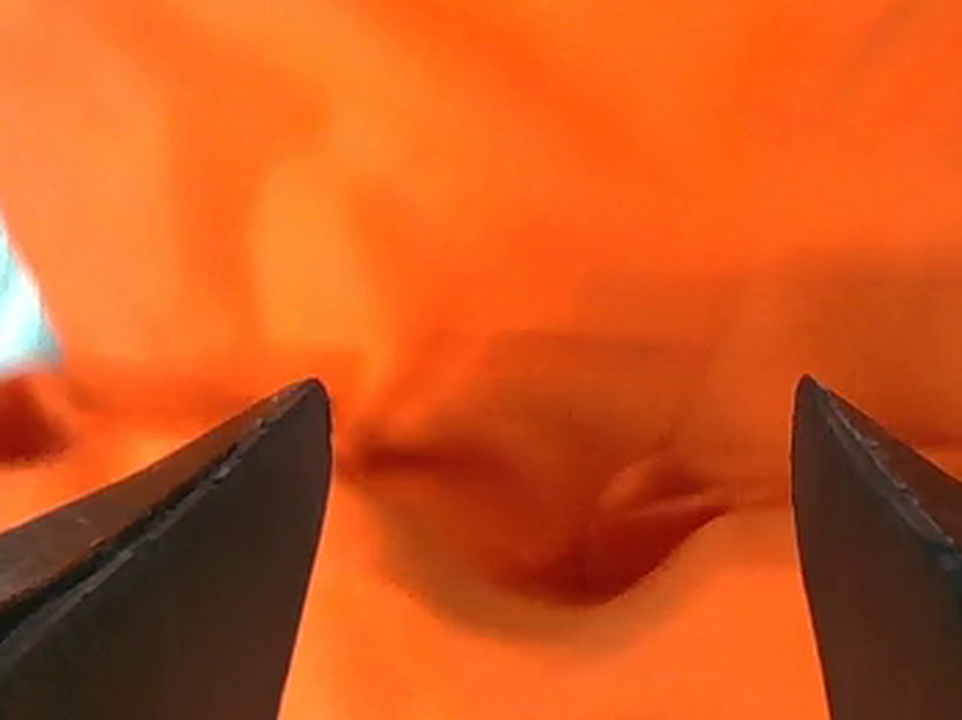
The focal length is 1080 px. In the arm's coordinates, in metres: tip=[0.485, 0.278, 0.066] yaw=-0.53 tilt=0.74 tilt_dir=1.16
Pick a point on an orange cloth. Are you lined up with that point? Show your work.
Orange cloth: pixel (556, 39)
Spot straight below the gripper: (590, 352)
Gap right in the image ≈ -0.006 m
Gap up in the image ≈ 0.053 m
Image right, in the arm's axes = (cos(yaw), sin(yaw)) = (cos(-0.53), sin(-0.53)) = (0.863, -0.506)
Image up, in the arm's axes = (-sin(yaw), cos(yaw)) = (0.506, 0.863)
Move = gap right * image right + gap up * image up = -0.006 * (0.863, -0.506) + 0.053 * (0.506, 0.863) = (0.022, 0.049) m
Goal = tip + move = (0.485, 0.278) + (0.022, 0.049) = (0.507, 0.327) m
Distance to move = sqrt(0.022^2 + 0.049^2) = 0.054 m
Lined up (within 0.02 m)? 0.054 >= 0.02, so no
